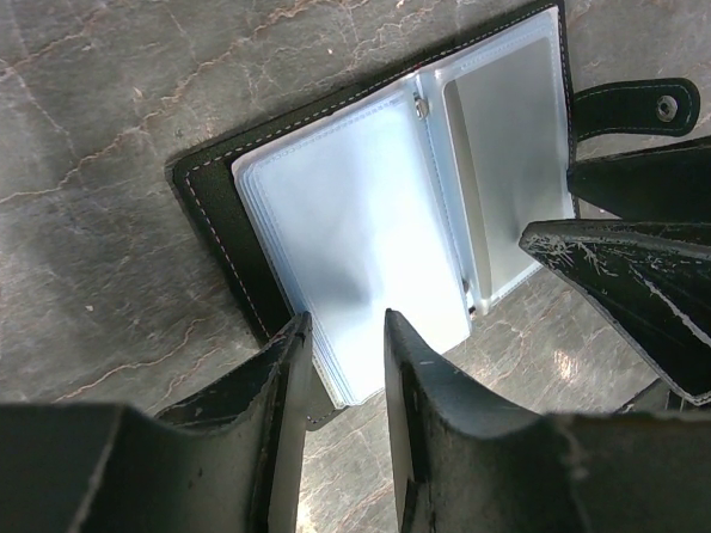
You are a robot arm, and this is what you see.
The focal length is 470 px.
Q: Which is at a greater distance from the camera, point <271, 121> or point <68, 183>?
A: Depth comparison of point <271, 121> and point <68, 183>: the farther is point <271, 121>.
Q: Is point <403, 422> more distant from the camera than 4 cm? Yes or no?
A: yes
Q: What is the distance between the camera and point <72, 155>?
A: The depth of point <72, 155> is 10.8 cm.
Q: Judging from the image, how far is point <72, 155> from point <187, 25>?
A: The straight-line distance between point <72, 155> and point <187, 25> is 4.2 cm.
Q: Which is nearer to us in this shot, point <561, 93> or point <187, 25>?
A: Of point <187, 25> and point <561, 93>, the one nearer the lens is point <187, 25>.
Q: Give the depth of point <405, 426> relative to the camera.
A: Point <405, 426> appears at a camera distance of 8.9 cm.
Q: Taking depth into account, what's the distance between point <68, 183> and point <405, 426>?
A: The real-world distance between point <68, 183> and point <405, 426> is approximately 9.4 cm.
